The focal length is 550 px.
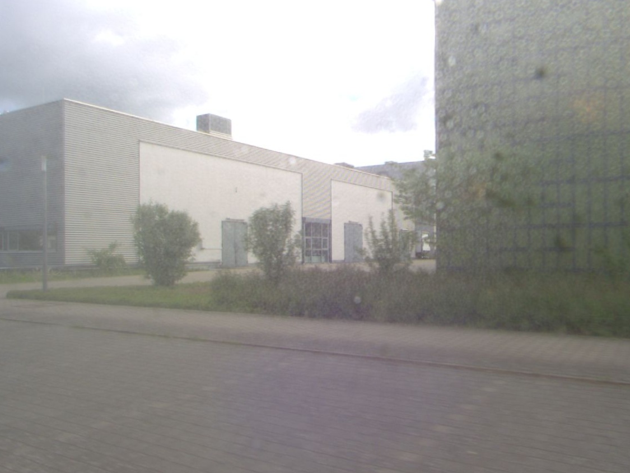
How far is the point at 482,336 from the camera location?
8286mm

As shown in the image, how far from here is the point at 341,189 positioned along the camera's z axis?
50647 millimetres

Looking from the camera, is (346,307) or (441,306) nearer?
(441,306)

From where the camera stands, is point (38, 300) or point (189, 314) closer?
point (189, 314)

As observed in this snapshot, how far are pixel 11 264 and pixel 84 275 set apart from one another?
3118 mm

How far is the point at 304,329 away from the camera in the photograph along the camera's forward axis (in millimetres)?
9282

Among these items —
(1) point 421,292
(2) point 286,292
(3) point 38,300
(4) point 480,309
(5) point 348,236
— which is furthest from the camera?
(5) point 348,236

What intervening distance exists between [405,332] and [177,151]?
28316 millimetres

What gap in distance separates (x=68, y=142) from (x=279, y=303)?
2145cm

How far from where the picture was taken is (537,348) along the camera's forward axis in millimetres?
7249

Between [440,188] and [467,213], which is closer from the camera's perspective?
[467,213]

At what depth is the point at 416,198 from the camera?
12.4m

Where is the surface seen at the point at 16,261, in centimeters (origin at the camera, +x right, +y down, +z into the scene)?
(-1636, 134, 3092)

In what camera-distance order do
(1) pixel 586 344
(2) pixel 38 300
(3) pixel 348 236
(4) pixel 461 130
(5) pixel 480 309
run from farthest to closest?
(3) pixel 348 236
(4) pixel 461 130
(2) pixel 38 300
(5) pixel 480 309
(1) pixel 586 344

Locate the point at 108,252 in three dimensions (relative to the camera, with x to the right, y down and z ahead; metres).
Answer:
(-10.44, 0.80, 28.38)

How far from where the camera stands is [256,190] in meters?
40.7

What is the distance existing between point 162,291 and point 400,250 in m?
7.14

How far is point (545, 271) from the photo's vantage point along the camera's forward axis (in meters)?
14.3

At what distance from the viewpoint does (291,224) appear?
14778mm

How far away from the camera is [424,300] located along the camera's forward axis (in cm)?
1007

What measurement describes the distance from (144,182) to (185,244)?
586 inches

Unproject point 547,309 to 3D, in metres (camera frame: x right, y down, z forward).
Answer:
(3.78, 1.14, 8.77)

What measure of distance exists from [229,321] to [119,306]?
14.2ft
